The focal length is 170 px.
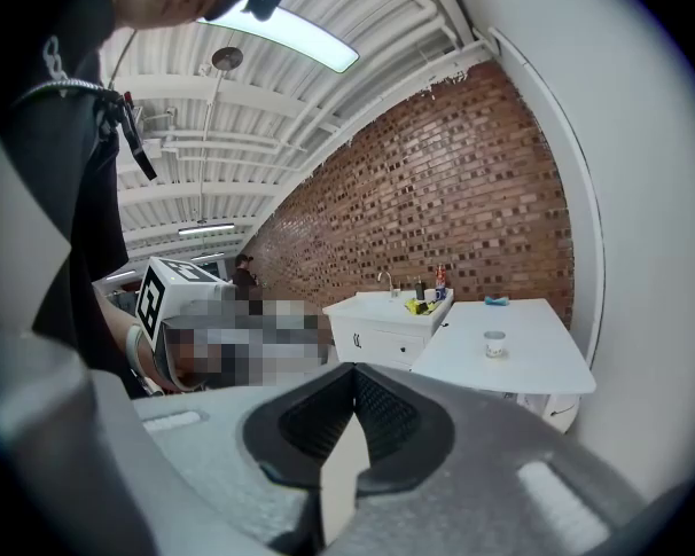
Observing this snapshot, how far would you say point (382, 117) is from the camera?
1245mm

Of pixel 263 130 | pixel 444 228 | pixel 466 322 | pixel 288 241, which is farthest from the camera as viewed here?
pixel 288 241

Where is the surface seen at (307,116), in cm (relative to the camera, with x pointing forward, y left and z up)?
(144.6, 44.7, 173.8)

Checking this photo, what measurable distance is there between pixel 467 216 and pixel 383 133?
106.0cm

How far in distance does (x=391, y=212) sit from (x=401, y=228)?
0.573 feet

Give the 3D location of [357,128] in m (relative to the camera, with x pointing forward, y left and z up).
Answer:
(1.439, -0.084, 1.517)

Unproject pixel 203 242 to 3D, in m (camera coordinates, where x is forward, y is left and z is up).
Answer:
(3.916, 3.889, 0.934)

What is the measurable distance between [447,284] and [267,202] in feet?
11.88

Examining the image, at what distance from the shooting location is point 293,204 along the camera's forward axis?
256.0cm

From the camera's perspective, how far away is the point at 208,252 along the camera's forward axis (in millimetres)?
4256

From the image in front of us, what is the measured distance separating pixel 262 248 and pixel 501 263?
14.106 ft

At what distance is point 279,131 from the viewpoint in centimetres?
167.5

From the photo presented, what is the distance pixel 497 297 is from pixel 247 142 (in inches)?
117.63

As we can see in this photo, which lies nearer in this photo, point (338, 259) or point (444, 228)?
point (444, 228)

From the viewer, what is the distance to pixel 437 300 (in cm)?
108.3

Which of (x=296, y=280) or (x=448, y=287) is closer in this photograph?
(x=448, y=287)

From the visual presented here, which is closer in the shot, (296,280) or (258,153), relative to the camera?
(258,153)

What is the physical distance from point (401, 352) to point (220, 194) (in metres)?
3.38

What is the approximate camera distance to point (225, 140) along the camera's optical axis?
1.49 metres

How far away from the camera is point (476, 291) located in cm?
106.2

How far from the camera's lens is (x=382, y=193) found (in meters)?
1.45

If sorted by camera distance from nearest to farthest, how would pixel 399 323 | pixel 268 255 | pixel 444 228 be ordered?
pixel 399 323, pixel 444 228, pixel 268 255

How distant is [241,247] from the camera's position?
16.475 feet
